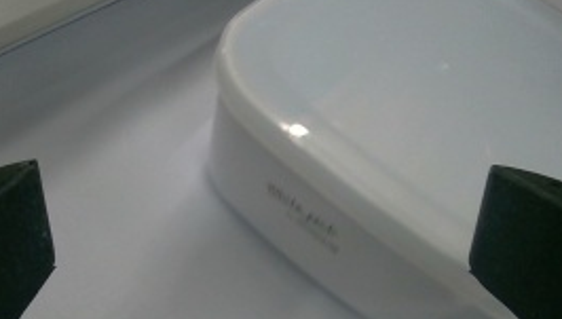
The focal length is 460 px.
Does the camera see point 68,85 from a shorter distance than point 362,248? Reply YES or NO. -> NO.
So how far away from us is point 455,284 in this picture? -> About 11.4 centimeters.
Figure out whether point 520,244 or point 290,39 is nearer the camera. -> Point 520,244.
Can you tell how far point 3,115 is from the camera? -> About 17.3 centimeters.
